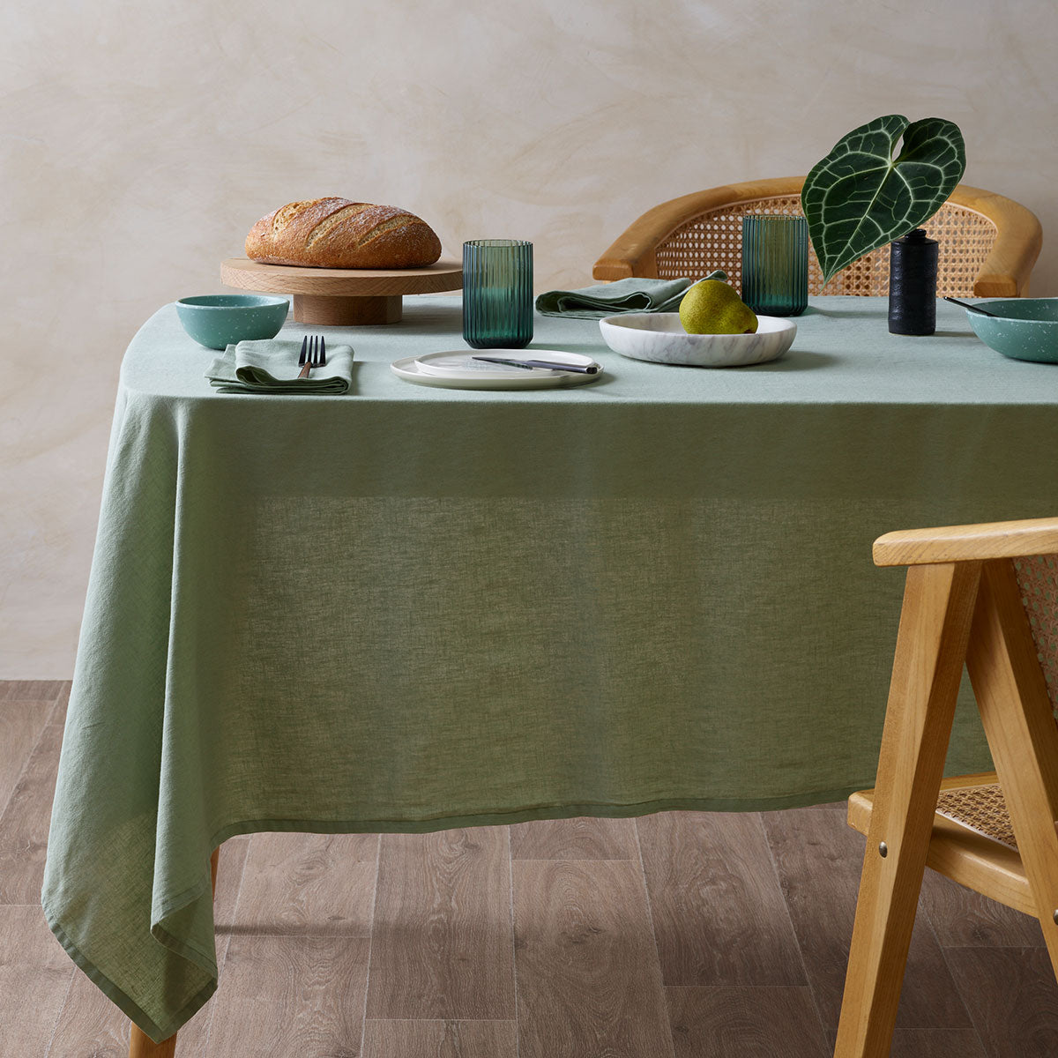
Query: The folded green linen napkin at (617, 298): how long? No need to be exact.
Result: 0.3 m.
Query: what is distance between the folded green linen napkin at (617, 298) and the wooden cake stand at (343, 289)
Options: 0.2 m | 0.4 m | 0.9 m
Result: 0.4 m
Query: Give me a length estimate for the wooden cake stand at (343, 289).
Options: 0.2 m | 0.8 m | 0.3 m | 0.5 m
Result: 0.3 m
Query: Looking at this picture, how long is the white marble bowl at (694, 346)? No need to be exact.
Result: 0.2 m.
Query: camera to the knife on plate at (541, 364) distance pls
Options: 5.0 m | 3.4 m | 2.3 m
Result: 2.3 m
